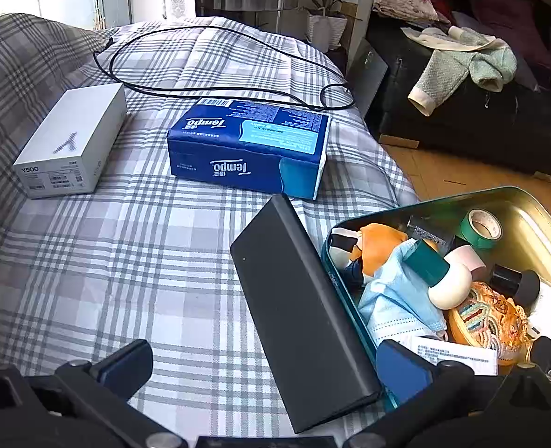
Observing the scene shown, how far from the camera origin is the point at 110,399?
0.069m

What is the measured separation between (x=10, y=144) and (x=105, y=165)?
132mm

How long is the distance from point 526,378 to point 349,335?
0.412 feet

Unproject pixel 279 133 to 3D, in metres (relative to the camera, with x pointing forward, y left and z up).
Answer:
(0.331, -0.005, 0.088)

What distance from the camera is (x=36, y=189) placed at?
327mm

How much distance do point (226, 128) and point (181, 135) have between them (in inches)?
1.75

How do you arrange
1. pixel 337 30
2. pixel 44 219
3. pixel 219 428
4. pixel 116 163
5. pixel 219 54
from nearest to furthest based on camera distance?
1. pixel 219 428
2. pixel 44 219
3. pixel 116 163
4. pixel 219 54
5. pixel 337 30

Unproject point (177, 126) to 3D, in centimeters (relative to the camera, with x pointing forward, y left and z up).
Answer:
(33.4, 9.8, 10.0)

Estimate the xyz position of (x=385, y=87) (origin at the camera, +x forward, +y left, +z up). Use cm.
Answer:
(100.1, -34.4, 43.4)

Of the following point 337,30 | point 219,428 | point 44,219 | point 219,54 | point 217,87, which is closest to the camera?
point 219,428

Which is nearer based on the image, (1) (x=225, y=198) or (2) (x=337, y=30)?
(1) (x=225, y=198)

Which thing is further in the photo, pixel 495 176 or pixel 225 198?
pixel 495 176

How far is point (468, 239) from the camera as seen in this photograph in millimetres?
331

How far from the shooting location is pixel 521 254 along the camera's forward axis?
1.080 feet

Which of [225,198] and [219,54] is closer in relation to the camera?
[225,198]

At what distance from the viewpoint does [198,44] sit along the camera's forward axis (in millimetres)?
587

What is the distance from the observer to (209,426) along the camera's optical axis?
203 millimetres

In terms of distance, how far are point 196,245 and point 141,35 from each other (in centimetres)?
55.7

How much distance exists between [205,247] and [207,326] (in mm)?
78

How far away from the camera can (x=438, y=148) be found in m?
1.192

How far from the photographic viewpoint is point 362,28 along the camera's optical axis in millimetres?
1126

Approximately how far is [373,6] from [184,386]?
132.5 centimetres

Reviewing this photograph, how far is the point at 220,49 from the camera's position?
0.589 m
